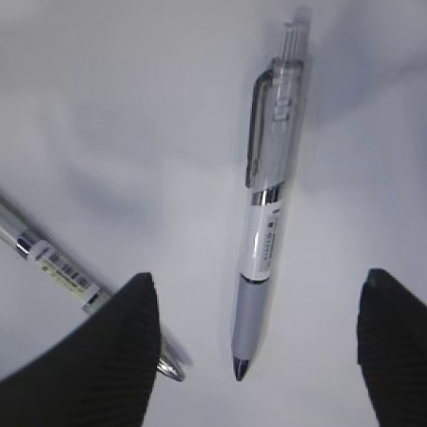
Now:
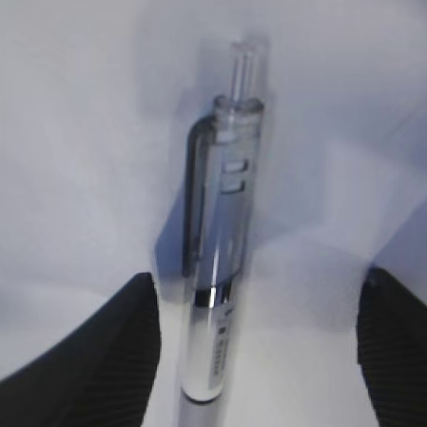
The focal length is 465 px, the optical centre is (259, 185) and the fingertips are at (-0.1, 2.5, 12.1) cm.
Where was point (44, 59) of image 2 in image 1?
[159, 14]
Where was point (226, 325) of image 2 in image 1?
[274, 221]
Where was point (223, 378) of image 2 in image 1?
[271, 265]
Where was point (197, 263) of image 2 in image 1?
[255, 172]
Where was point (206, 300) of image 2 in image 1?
[259, 199]
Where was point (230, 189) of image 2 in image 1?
[279, 118]
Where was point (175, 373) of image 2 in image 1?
[239, 253]
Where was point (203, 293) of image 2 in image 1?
[258, 194]
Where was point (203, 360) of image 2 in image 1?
[256, 248]
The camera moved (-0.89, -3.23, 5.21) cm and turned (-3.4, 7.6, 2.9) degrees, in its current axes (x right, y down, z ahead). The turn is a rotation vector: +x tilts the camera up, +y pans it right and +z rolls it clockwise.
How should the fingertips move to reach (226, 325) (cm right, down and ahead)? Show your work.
In image 1: (274, 221)
Lens distortion: small
Without the rotation = (274, 221) rotated by (3.4, -7.6, -2.9) degrees = (213, 194)
Disparity in y = 194 - 325 = -131 px
Pixels from centre = 194 - 185 = 9 px
Depth = (focal length · move down - pixels from centre · move ahead) / disparity = (465 · (-3.23) - 9 · 5.21) / (-131) = (-1501.95 - 46.89) / (-131) = -1548.84 / (-131) = 11.8 cm
Right of the camera = (x - centre x) · depth / focal length = (226 - 259) · 11.8 / 465 = -0.8 cm
Down from the camera = (y - centre y) · depth / focal length = (325 - 185) · 11.8 / 465 = 3.6 cm
From the fingertips = (right, down, depth) - fingertips = (-0.8, 3.6, 11.8) - (-0.1, 2.5, 12.1) = (-0.7, 1.1, -0.3) cm
If I closed now, would that point be between the fingertips? yes
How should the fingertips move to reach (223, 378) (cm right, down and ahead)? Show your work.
In image 1: (271, 265)
Lens distortion: small
Without the rotation = (271, 265) rotated by (3.4, -7.6, -2.9) degrees = (213, 238)
Disparity in y = 238 - 378 = -140 px
Pixels from centre = 238 - 185 = 53 px
Depth = (focal length · move down - pixels from centre · move ahead) / disparity = (465 · (-3.23) - 53 · 5.21) / (-140) = (-1501.95 - 276.13) / (-140) = -1778.08 / (-140) = 12.7 cm
Right of the camera = (x - centre x) · depth / focal length = (223 - 259) · 12.7 / 465 = -1.0 cm
Down from the camera = (y - centre y) · depth / focal length = (378 - 185) · 12.7 / 465 = 5.3 cm
From the fingertips = (right, down, depth) - fingertips = (-1.0, 5.3, 12.7) - (-0.1, 2.5, 12.1) = (-0.9, 2.8, 0.6) cm
If I closed now, would that point be between the fingertips? no
